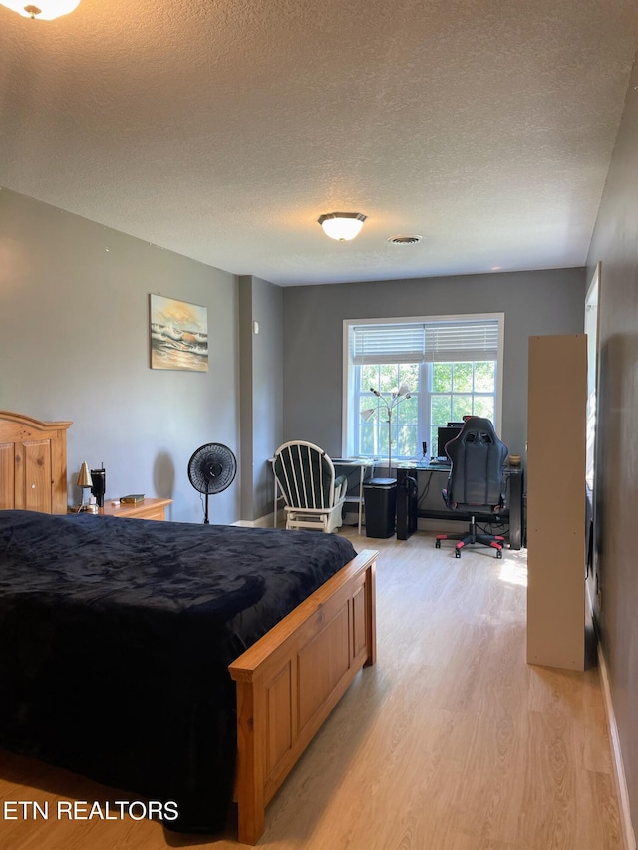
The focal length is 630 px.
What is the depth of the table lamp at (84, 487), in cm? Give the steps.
Edges: (85, 462), (86, 512)
True span ≈ 31.6 cm
Span in the image = √((86 - 85)² + (512 - 462)²) = 50 px
Depth = focal length × true span / span in the image = 630 × 31.6 / 50 = 398.2 cm
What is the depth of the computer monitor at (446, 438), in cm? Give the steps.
Edges: (445, 426), (445, 458)
True span ≈ 30.3 cm
Span in the image = 458 - 426 = 32 px
Depth = focal length × true span / span in the image = 630 × 30.3 / 32 = 596.5 cm
